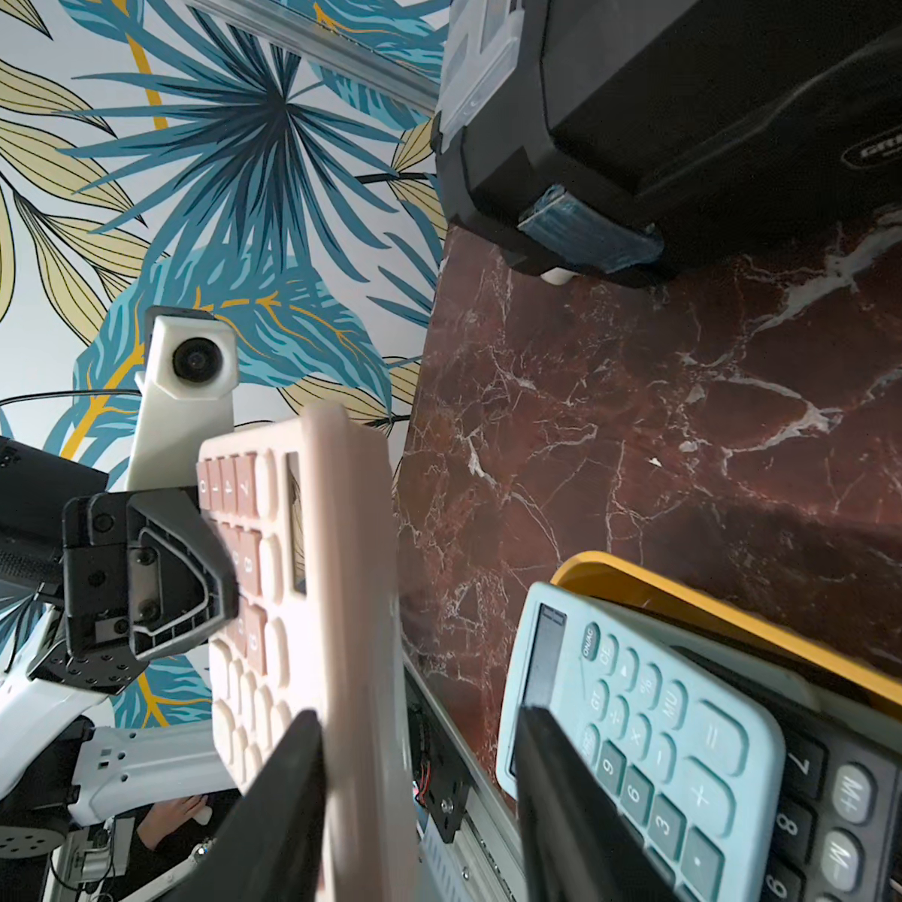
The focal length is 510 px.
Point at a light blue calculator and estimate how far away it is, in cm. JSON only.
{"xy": [679, 743], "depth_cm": 20.6}
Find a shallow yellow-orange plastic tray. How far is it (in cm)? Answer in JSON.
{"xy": [593, 574], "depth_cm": 31.3}
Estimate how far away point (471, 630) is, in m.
0.533
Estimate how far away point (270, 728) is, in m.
0.142
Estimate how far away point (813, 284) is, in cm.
27.3
